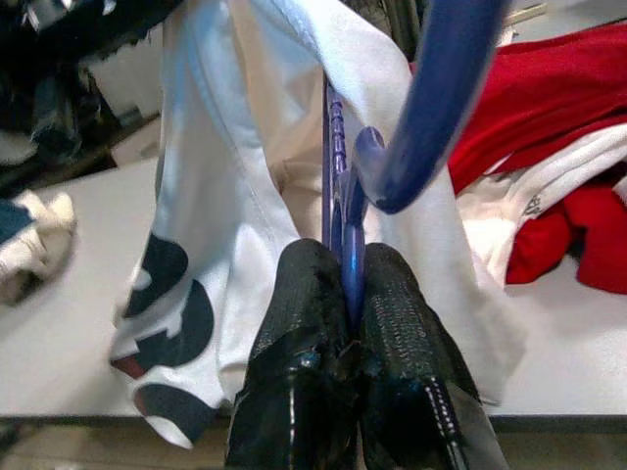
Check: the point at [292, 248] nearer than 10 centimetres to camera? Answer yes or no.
yes
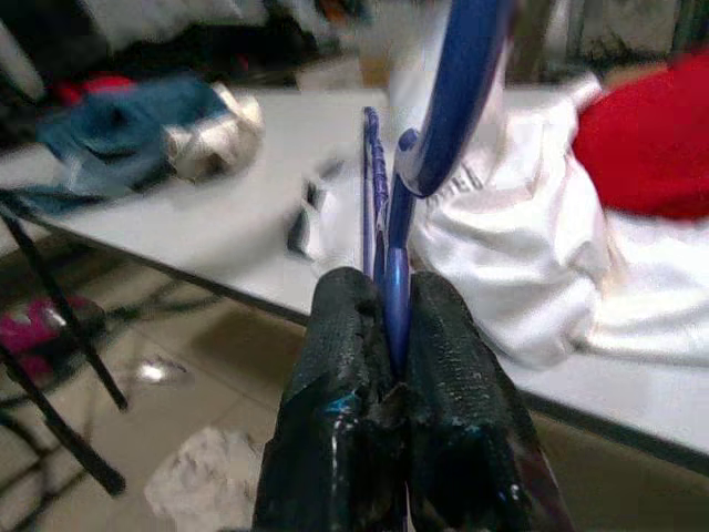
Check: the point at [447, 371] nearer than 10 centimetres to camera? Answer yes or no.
yes
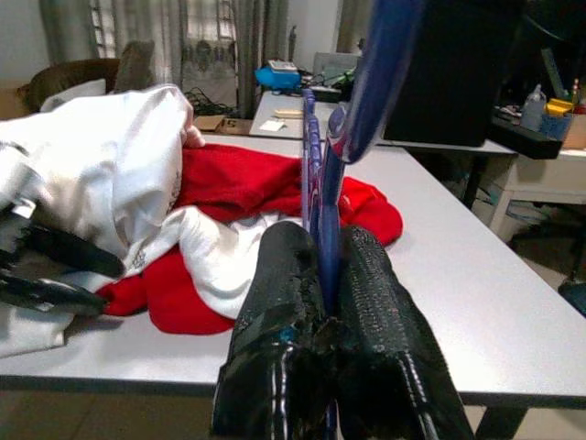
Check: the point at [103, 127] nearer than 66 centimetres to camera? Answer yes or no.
yes
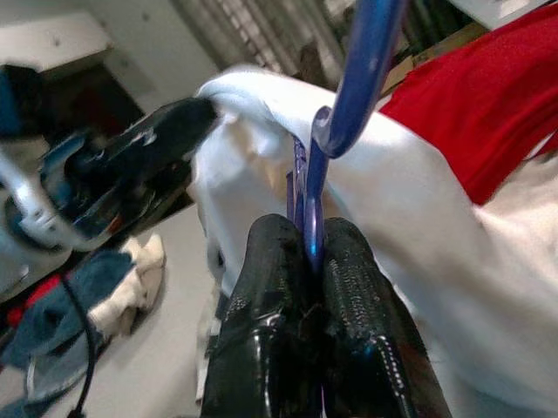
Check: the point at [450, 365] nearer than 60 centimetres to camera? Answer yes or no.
yes
